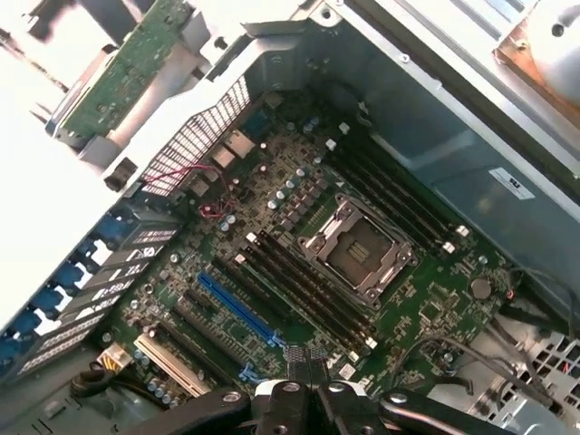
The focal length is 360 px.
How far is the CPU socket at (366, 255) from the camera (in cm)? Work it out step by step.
True span ≈ 8.6 cm
Edge pixels: (325, 222), (394, 277)
Apparent span = √((394 − 325)² + (277 − 222)²) = 88 px
Depth = focal length × true span ÷ apparent span = 360 × 8.6 ÷ 88 = 35.2 cm
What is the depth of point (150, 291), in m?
0.347
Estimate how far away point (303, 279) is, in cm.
34.7
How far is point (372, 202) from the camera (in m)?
0.350
